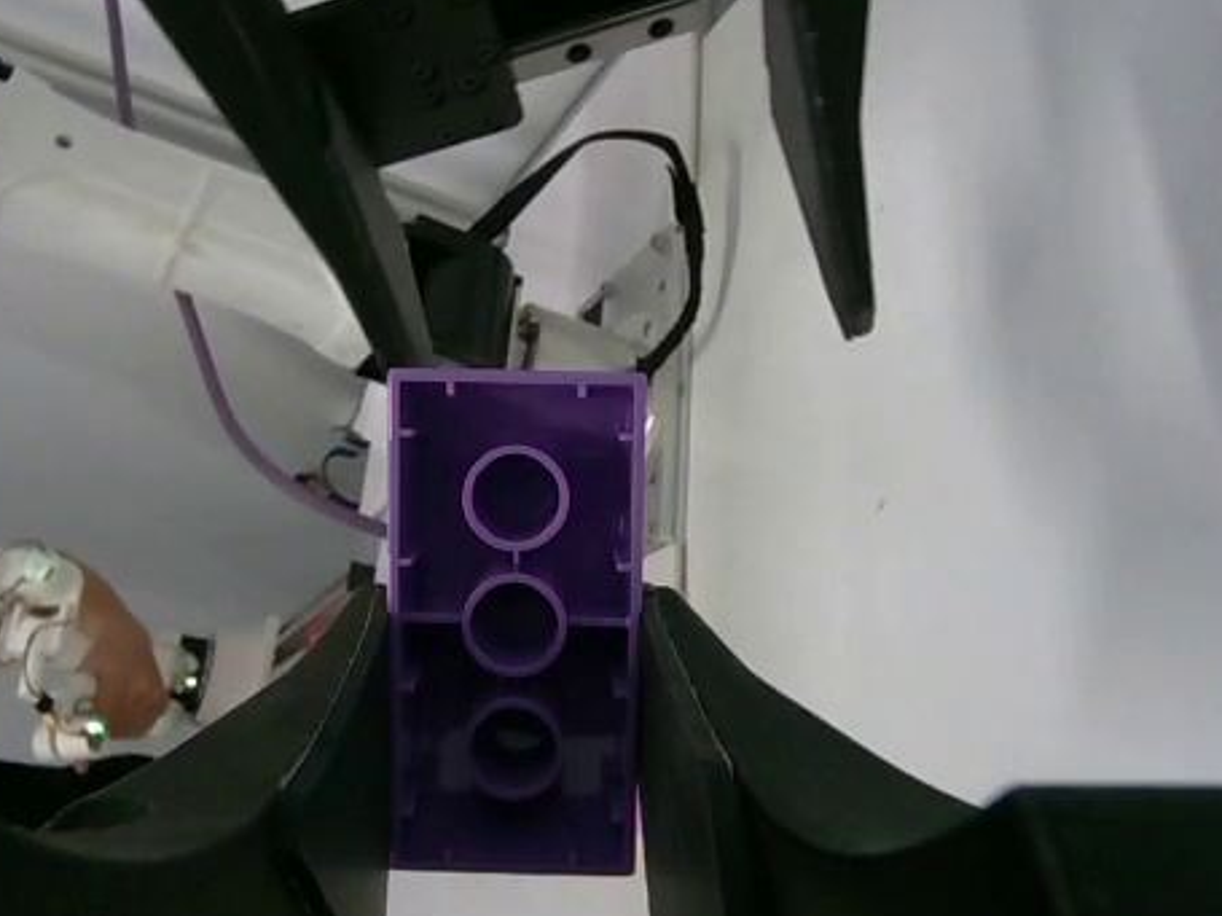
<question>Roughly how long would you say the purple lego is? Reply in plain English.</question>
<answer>Somewhere around 6 centimetres.</answer>
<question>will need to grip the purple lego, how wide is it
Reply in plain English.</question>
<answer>It measures about 3 centimetres.</answer>
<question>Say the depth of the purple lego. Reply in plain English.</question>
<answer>Roughly 13 centimetres.</answer>
